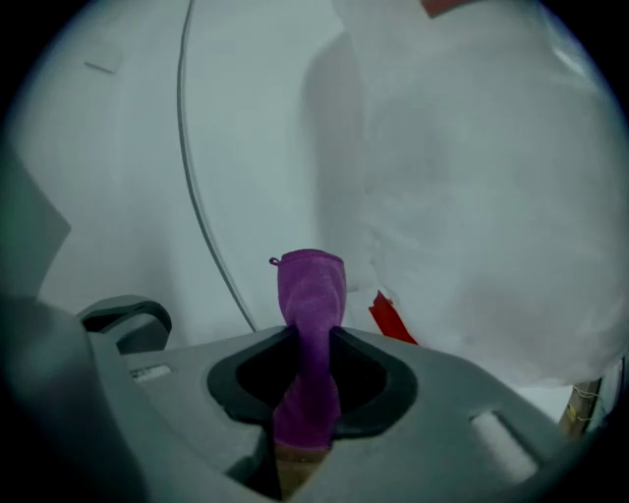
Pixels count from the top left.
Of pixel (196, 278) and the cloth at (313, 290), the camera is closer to the cloth at (313, 290).
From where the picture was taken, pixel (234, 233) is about 20.2 cm away.
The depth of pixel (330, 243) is 21.8 cm.
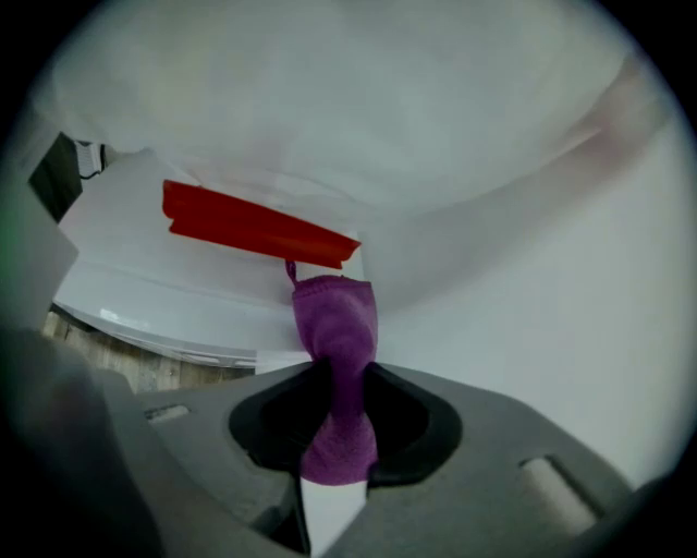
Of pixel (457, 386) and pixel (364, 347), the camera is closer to pixel (457, 386).
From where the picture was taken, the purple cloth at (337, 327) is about 10.4 cm away.
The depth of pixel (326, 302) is 11.0 cm.
